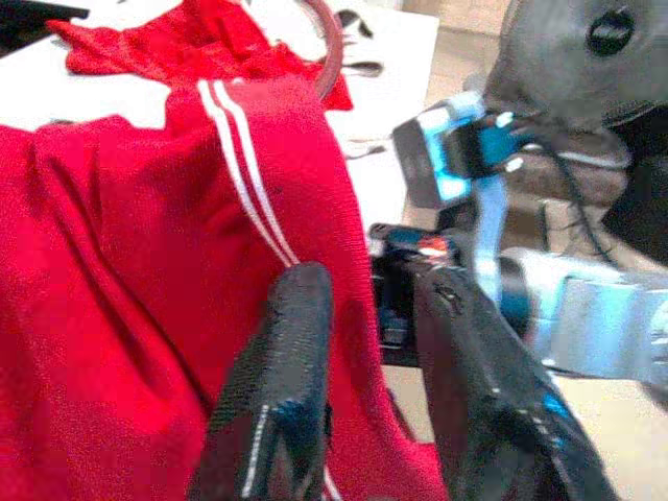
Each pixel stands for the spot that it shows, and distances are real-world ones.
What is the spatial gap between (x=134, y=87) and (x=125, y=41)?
13.5 centimetres

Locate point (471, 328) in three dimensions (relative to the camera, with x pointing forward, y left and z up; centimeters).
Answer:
(6.9, -2.2, -1.3)

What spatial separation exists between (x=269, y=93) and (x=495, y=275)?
0.428 ft

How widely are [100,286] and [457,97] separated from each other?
159 mm

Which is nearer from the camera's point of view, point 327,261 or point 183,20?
point 327,261

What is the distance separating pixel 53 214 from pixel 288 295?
109 mm

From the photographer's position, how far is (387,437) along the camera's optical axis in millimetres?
130

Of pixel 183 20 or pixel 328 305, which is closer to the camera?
pixel 328 305

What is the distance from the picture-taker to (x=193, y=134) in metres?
0.119

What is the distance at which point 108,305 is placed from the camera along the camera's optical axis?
0.144 meters

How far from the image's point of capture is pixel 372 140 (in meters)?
0.569

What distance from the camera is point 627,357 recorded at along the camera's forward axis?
0.646ft

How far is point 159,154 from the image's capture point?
125 millimetres

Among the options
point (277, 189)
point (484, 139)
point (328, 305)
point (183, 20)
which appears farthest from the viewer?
point (183, 20)

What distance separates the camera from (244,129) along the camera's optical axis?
4.26 inches

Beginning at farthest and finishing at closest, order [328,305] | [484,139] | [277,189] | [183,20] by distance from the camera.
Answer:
[183,20], [484,139], [277,189], [328,305]

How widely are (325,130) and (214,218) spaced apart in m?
0.041

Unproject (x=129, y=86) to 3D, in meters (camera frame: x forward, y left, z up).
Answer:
(0.649, 0.319, 0.258)

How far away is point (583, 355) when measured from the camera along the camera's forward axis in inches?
7.84

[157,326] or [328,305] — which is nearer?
[328,305]

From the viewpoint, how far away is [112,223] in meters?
0.133

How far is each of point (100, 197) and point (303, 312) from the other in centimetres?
9.7

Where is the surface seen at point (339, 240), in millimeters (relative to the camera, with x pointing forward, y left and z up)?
(112, -1, 3)
